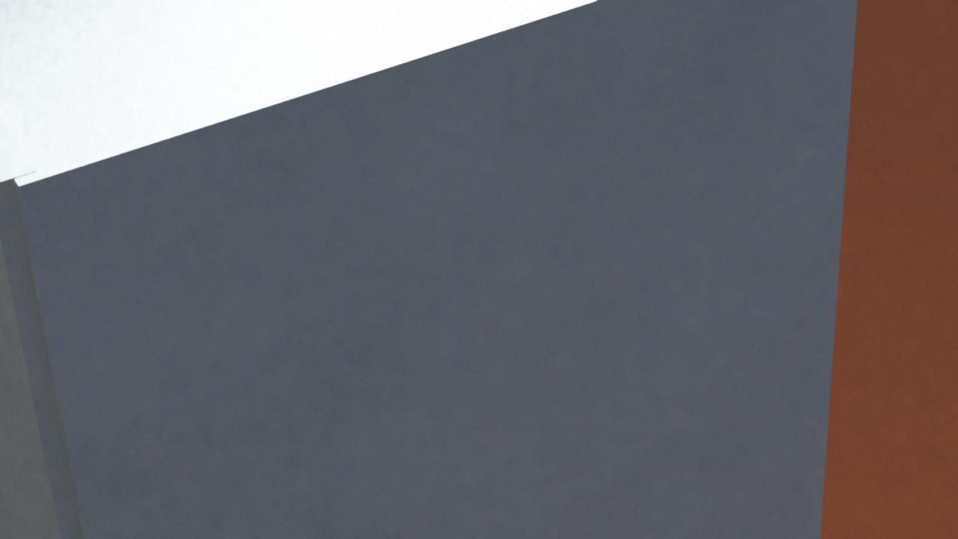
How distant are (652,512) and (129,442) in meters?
0.209

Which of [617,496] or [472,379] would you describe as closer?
[472,379]

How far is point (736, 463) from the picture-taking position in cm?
91.0

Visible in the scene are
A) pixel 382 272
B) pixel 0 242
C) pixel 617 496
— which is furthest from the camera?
pixel 617 496

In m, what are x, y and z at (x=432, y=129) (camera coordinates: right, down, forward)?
(-0.013, -0.040, 0.756)

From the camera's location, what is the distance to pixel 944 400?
2713 mm

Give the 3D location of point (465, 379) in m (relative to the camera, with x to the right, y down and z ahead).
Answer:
(-0.004, 0.034, 0.823)

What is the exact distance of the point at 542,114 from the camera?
0.772 meters

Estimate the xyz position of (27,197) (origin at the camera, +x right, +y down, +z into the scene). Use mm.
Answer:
(-119, -19, 704)

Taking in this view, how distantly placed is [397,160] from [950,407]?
2.019 metres

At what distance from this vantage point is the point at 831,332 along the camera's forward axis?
0.897m

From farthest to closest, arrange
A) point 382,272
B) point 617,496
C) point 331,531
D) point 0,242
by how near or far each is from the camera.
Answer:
point 617,496
point 331,531
point 382,272
point 0,242

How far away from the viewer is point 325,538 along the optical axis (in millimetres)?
837

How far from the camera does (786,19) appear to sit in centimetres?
79.5

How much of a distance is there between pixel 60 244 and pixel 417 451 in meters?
0.160

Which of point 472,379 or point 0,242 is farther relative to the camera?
point 472,379

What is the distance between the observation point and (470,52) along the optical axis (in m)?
0.745

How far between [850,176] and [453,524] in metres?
2.181

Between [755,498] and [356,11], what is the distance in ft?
0.864

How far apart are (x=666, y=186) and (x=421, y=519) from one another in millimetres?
135

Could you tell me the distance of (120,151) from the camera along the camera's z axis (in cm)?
71.1

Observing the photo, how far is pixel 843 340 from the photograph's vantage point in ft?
9.142
